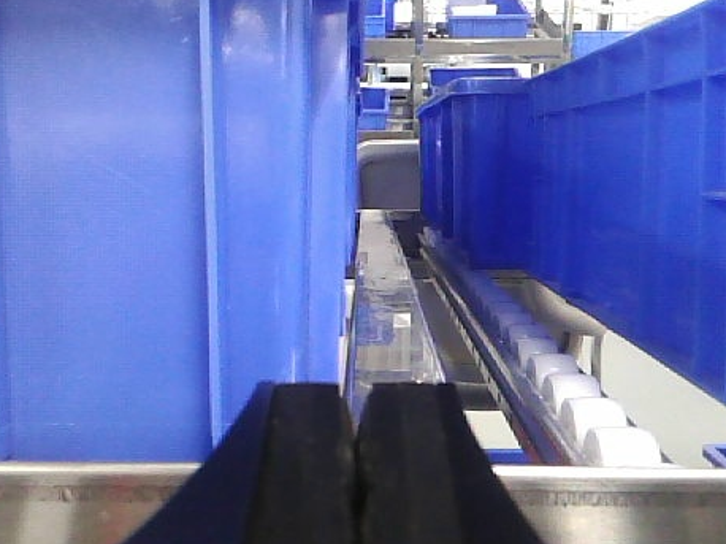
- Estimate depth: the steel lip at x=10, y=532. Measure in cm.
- Around 24.1 centimetres
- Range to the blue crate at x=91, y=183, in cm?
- Around 23.0 centimetres
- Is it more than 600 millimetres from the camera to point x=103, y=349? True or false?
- False
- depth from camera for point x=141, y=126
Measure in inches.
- Around 8.8 inches
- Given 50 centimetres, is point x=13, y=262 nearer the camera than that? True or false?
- True
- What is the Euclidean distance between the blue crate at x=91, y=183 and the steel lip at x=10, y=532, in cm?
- Around 10.9 centimetres
